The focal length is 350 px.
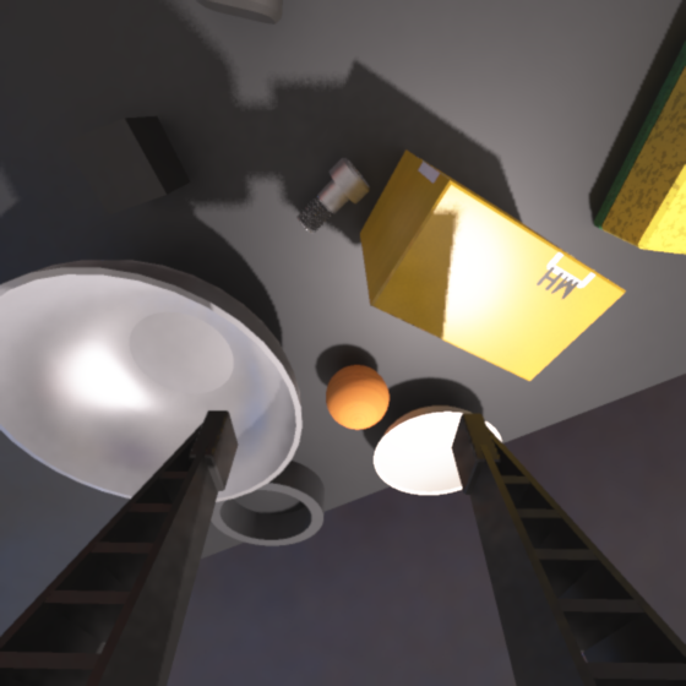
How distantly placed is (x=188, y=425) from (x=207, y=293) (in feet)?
0.45

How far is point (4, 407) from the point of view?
0.18 metres

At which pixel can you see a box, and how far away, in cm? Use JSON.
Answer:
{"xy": [475, 272], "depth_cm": 11.1}

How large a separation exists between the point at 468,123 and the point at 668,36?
80 millimetres

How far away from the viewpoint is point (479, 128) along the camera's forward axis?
0.16 metres

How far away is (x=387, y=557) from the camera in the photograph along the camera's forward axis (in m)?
0.56

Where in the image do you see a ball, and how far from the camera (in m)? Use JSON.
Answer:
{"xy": [357, 397], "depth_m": 0.202}

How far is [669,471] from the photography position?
1.429ft

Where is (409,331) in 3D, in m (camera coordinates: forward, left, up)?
(0.219, -0.042, 0.007)

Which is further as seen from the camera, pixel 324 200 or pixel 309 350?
pixel 309 350

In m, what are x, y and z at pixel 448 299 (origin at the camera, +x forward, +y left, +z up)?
(0.116, -0.035, 0.014)

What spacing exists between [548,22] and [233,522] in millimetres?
375

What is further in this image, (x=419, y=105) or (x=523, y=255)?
(x=419, y=105)

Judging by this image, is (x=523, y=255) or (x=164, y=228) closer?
(x=523, y=255)

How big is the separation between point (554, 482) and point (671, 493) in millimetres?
124

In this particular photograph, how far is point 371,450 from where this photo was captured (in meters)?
0.28

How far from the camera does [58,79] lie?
0.484 feet

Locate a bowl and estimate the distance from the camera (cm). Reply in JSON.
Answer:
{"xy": [139, 374], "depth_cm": 23.1}

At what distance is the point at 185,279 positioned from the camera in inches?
5.85

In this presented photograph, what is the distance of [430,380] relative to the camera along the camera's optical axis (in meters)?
0.24

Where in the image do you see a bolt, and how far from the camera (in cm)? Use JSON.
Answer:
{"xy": [335, 195], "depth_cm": 15.9}
